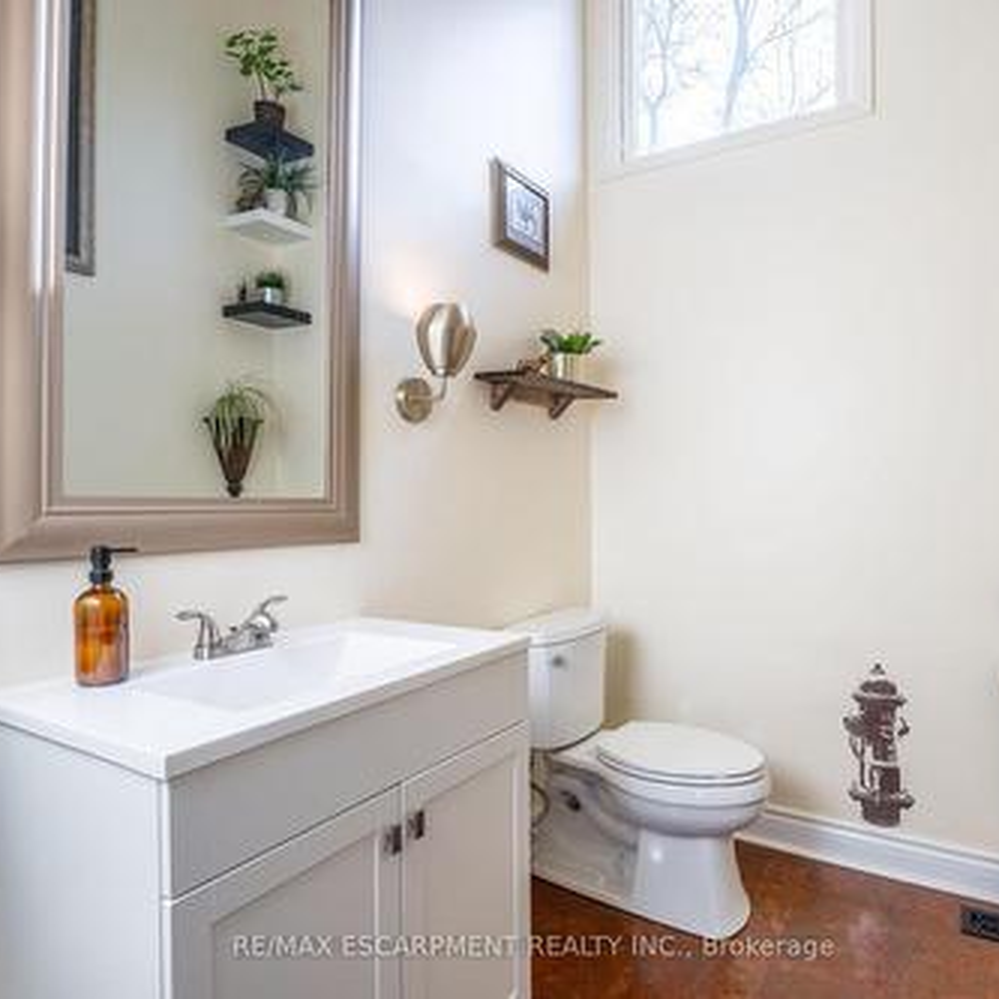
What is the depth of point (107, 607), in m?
1.071
